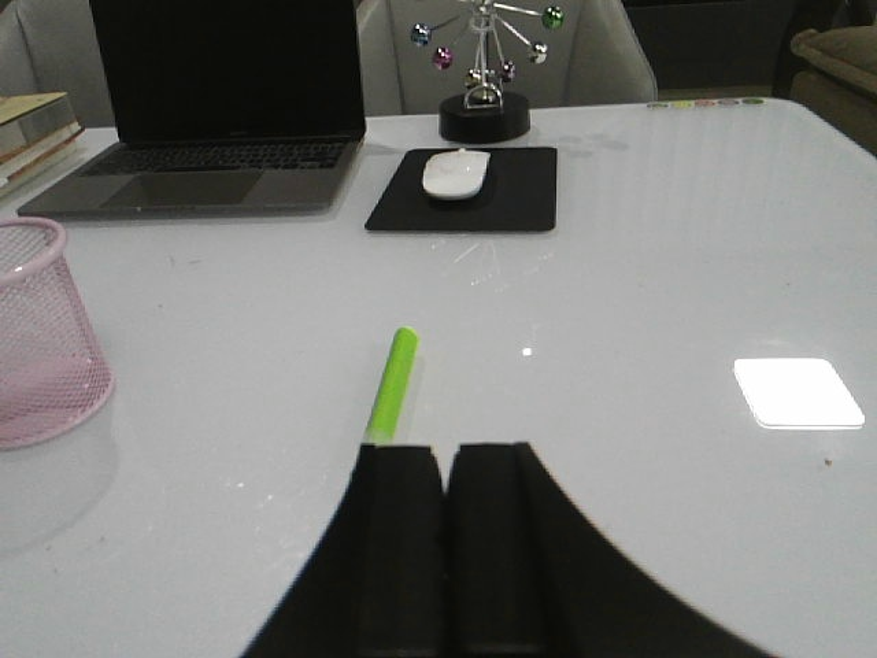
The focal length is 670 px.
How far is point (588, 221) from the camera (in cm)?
57.1
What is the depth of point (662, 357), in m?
0.404
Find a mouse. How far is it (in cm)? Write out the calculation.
Location: (452, 172)
Edge pixels: (424, 174), (485, 174)
Size in the image = 485 − 424 = 61 px
True size ≈ 5.8 cm
Depth = focal length × true size ÷ size in the image = 670 × 5.8 ÷ 61 = 63.7 cm
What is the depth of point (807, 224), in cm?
53.9
